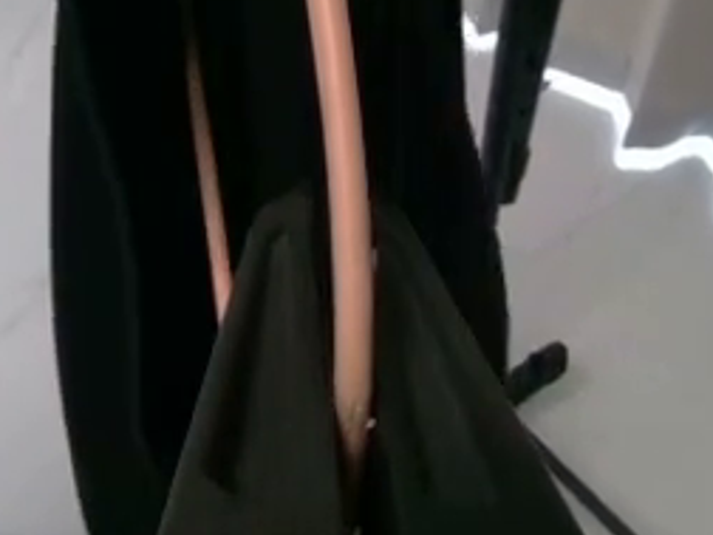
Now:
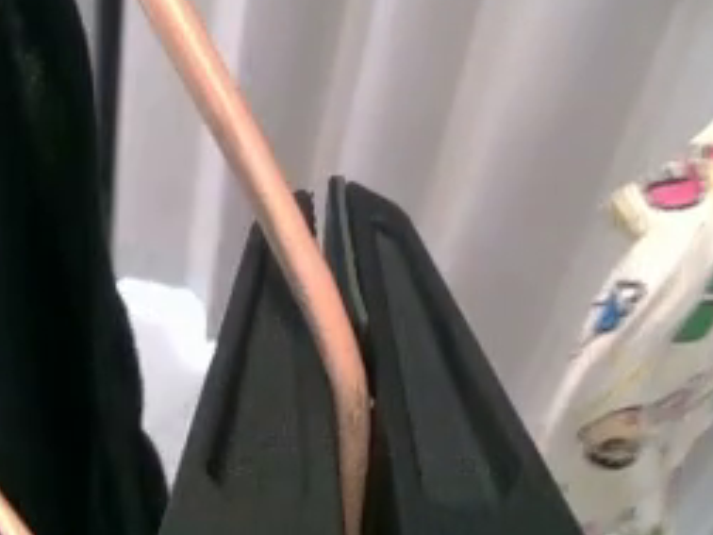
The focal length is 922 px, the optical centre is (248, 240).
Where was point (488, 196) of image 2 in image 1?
out of view
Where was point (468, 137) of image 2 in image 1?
out of view
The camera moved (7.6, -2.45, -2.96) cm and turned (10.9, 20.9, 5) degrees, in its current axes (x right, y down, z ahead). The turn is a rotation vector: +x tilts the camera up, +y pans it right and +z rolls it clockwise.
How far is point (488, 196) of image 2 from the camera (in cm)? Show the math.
Same point in image 1: out of view, so can't triangulate
Estimated depth: about 102.7 cm
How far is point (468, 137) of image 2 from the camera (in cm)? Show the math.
Same point in image 1: out of view, so can't triangulate
Estimated depth: about 101.0 cm
